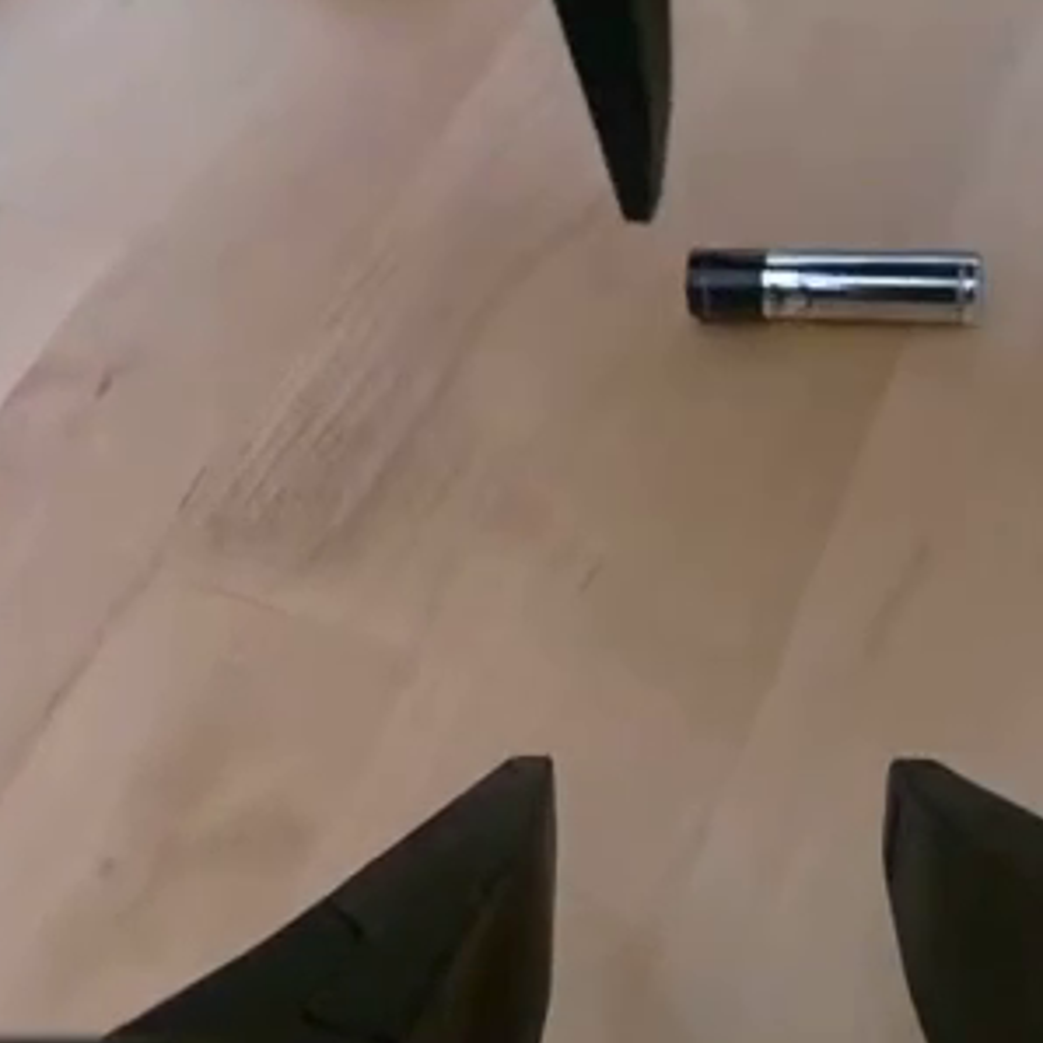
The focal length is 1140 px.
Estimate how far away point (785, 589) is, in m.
0.151
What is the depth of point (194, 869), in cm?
14.5
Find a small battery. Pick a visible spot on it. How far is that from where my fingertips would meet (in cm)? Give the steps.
Where the fingertips would meet: at (744, 801), depth ≈ 11.0 cm
Small battery: at (897, 288), depth ≈ 16.7 cm
Ahead = object depth − fingertip depth = 16.7 − 11.0 = 5.7 cm
Right of the fingertips ≈ 2.8 cm
Down from the fingertips ≈ -6.5 cm
Straight-line distance = √(ahead² + right² + down²) = √(5.7² + 2.8² + (-6.5)²) = 9.1 cm
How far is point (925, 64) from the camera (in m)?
0.194
